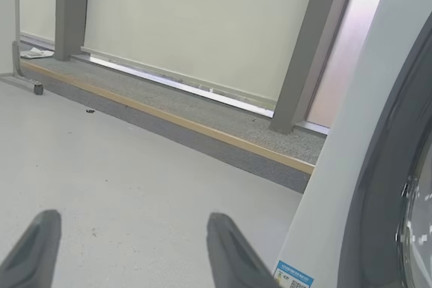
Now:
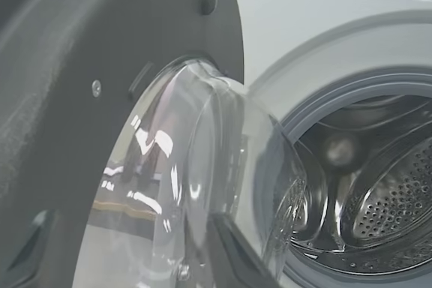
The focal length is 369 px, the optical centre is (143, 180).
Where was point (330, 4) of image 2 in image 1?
out of view
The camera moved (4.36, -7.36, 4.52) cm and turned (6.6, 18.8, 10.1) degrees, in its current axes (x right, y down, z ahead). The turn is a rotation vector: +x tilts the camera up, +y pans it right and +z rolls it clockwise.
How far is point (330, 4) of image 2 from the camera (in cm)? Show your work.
In image 1: out of view, so can't triangulate
Depth ≈ 40.4 cm
